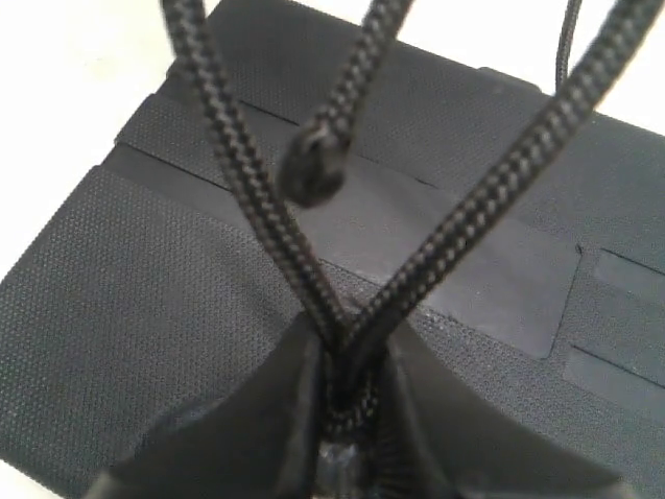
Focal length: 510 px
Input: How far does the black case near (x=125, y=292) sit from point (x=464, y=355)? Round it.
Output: 11 centimeters
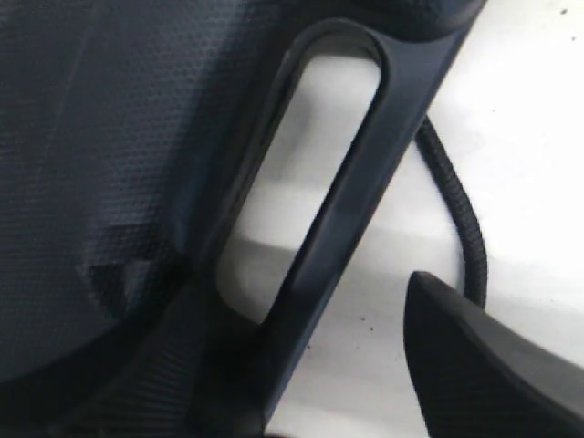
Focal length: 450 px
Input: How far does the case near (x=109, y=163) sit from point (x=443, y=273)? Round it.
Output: 11 centimeters
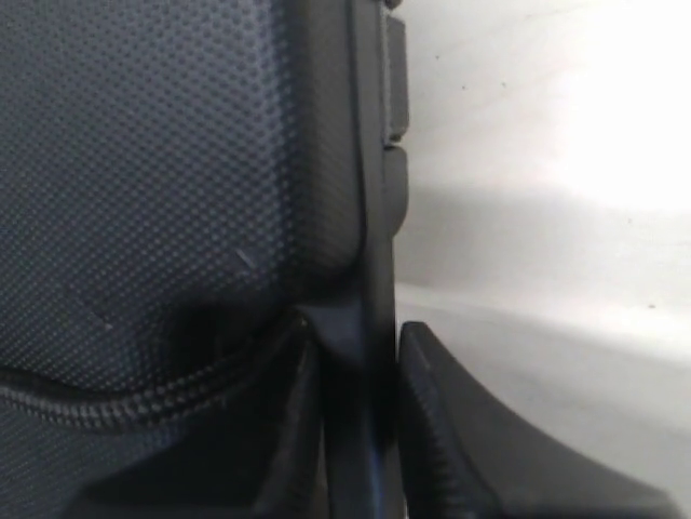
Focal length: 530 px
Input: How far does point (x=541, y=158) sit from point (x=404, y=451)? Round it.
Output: 9 centimeters
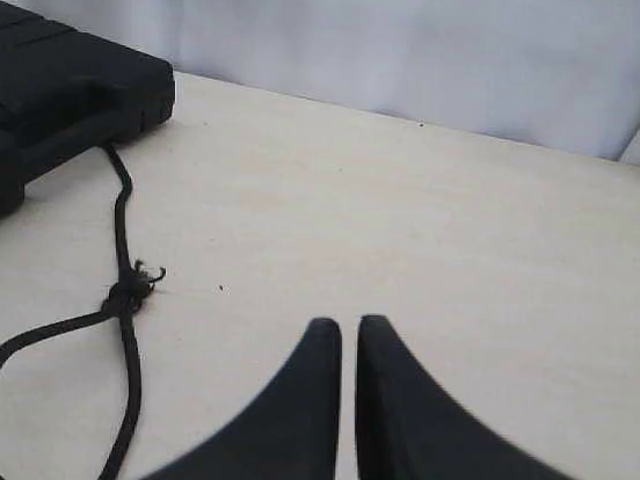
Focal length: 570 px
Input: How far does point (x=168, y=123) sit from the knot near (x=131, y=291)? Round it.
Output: 25 centimeters
